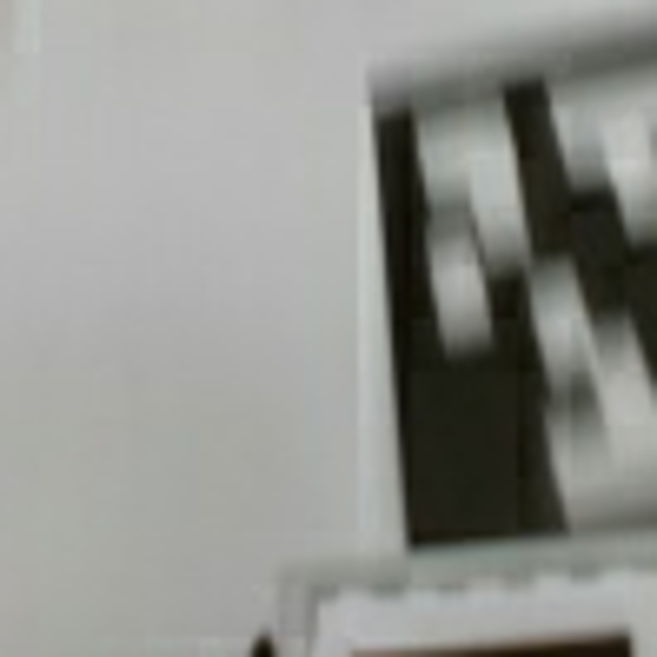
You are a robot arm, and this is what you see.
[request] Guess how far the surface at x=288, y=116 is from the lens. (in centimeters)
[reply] 14.0 centimeters
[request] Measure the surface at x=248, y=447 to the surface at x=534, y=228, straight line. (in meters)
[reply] 0.038 meters
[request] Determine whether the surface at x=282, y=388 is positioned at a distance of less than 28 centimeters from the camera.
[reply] Yes
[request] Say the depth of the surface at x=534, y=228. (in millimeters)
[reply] 129 millimeters
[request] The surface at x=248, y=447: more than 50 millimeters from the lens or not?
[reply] Yes
